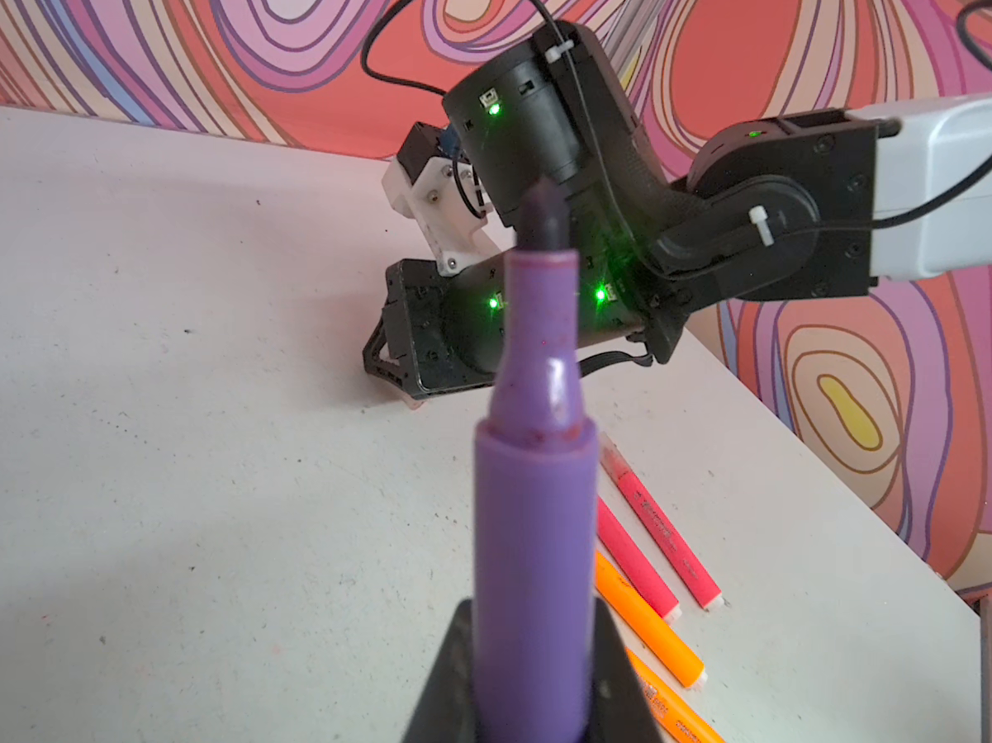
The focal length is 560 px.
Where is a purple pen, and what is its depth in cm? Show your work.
Position in the image: (538, 433)
Endpoints: (475, 500), (595, 501)
Size in pixels = √((595 - 475)² + (501 - 500)²) = 120 px
Actual size ≈ 1.3 cm
Distance = focal length × actual size / size in pixels = 560 × 1.3 / 120 = 6.1 cm
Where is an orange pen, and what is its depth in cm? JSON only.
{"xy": [664, 643], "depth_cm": 31.4}
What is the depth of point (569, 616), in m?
0.062
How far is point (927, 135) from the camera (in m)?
0.191
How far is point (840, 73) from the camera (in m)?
0.637
